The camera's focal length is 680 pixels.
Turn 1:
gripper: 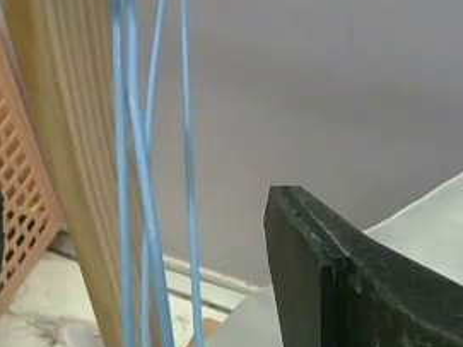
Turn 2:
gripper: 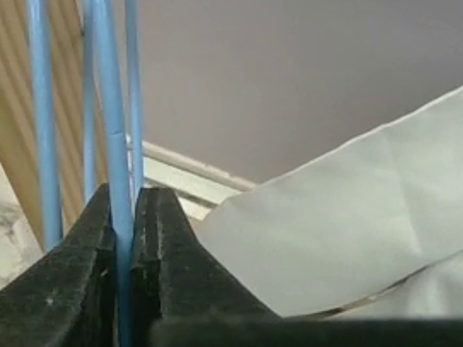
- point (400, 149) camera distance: 31.1 cm
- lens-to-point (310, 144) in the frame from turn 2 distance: 52.9 cm
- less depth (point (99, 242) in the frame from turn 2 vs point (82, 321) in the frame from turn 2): point (82, 321) in the frame from turn 2
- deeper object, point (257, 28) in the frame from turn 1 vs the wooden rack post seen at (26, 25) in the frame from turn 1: point (257, 28) in the frame from turn 1
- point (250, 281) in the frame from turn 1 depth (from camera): 70.1 cm
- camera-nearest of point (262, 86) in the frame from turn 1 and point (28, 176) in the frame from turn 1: point (262, 86) in the frame from turn 1
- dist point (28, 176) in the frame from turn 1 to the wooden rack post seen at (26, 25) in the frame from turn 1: 46.5 cm
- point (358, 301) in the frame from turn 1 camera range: 8.9 cm
